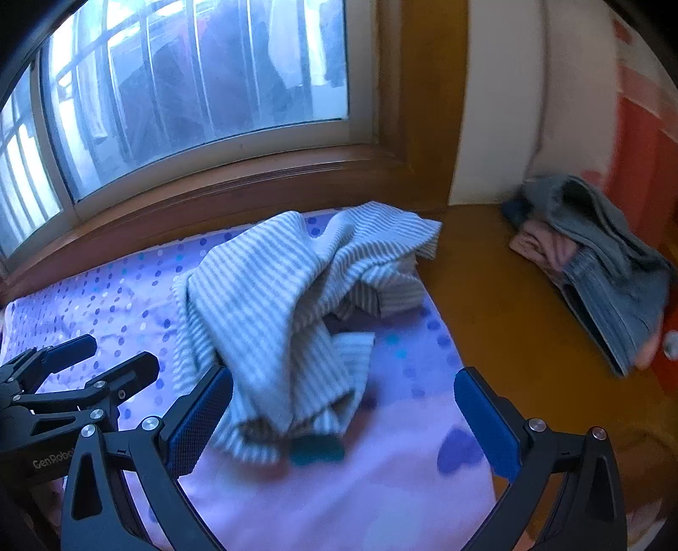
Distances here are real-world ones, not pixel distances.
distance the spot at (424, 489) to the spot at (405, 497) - 0.015 m.
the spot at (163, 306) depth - 0.271 m.
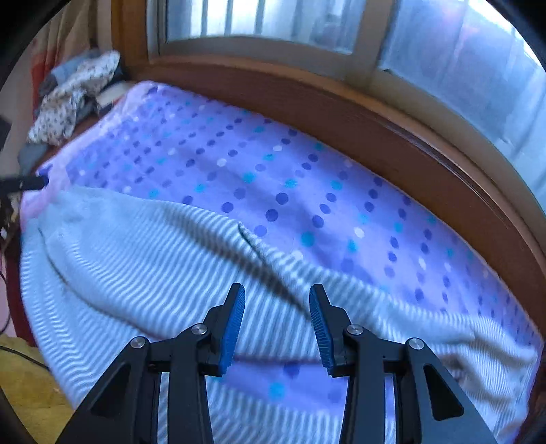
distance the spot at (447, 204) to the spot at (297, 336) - 0.252 m.
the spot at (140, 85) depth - 0.345 m.
